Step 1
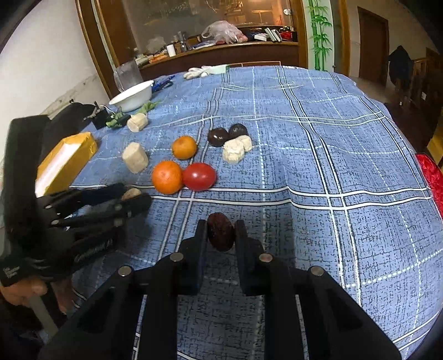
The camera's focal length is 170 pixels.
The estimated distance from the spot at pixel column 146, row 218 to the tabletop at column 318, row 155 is 21cm.
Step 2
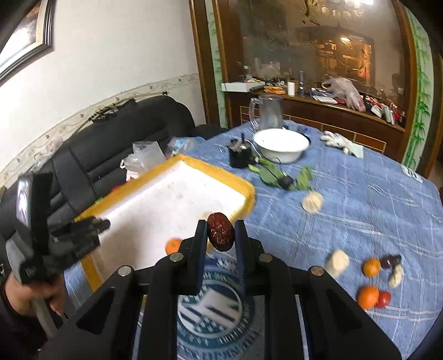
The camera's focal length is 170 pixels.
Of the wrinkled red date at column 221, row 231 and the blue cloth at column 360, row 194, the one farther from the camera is the blue cloth.
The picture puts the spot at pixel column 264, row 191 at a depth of 35cm.
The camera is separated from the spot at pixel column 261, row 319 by 16cm.
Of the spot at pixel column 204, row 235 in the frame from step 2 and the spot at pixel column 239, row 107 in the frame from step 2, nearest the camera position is the spot at pixel column 204, row 235 in the frame from step 2.
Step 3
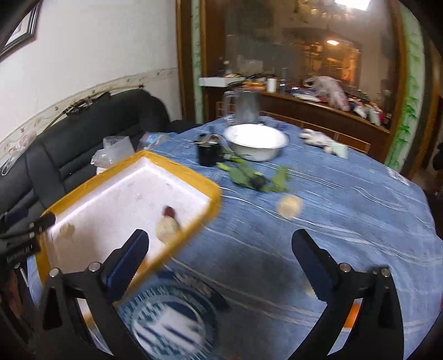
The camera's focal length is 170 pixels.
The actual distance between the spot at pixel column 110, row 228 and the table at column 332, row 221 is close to 38cm.
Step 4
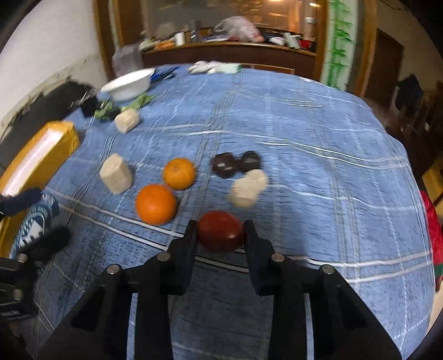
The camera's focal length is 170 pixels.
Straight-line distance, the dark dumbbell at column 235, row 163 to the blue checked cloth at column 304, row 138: 12cm.
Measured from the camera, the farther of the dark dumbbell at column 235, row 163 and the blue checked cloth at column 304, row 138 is the blue checked cloth.
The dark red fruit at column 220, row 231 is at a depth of 10cm.
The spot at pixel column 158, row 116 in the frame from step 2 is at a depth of 106cm.
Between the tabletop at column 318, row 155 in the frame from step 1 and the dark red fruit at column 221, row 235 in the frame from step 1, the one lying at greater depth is the tabletop.
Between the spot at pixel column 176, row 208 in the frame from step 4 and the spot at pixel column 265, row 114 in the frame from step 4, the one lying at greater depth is the spot at pixel column 265, row 114 in the frame from step 4.
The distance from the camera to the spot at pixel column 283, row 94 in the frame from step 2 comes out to 84cm.
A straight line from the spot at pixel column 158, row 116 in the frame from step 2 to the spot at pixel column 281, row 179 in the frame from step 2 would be 102cm long.
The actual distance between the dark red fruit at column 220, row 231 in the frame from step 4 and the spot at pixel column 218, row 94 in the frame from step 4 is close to 30cm.
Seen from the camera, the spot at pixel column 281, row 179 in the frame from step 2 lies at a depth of 34cm.
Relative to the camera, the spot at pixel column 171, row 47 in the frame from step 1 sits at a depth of 74cm.
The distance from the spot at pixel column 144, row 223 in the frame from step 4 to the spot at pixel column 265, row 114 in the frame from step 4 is 24cm.
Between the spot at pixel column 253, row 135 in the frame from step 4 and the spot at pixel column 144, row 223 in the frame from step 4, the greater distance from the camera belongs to the spot at pixel column 253, row 135 in the frame from step 4.
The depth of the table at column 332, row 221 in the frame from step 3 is 25cm.
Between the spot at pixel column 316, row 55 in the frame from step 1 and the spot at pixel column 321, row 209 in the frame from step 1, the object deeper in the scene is the spot at pixel column 316, row 55 in the frame from step 1.
